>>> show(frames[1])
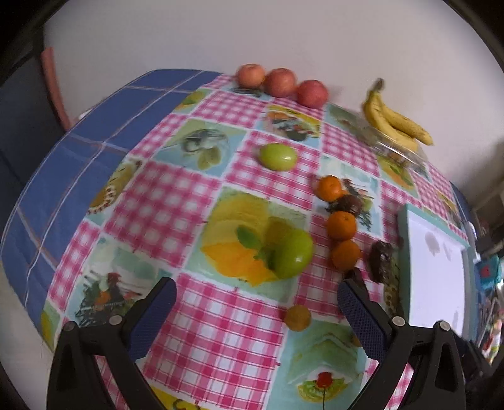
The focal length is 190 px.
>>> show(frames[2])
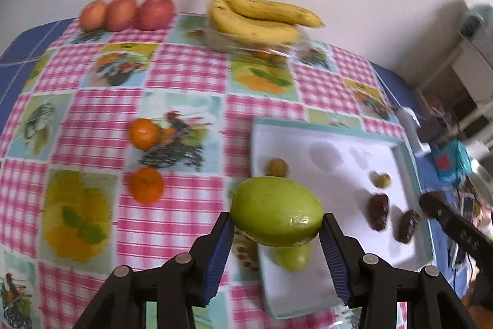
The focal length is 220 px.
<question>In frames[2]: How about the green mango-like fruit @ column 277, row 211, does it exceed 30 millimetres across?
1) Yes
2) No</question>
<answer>1) Yes</answer>
